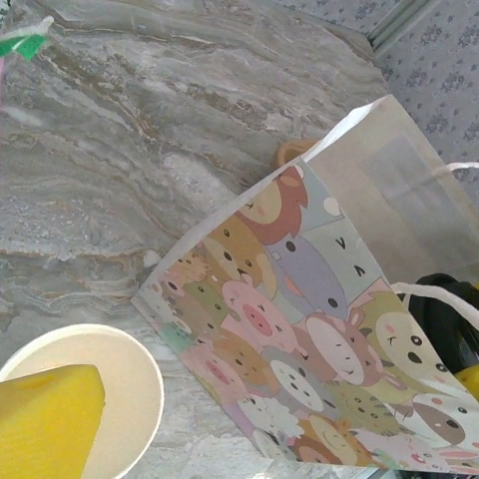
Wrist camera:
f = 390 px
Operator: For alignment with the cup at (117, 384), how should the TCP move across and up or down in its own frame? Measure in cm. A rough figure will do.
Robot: Shift 12 cm left and 12 cm down.
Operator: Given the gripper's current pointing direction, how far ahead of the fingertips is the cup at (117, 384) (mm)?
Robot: About 120 mm, forward only.
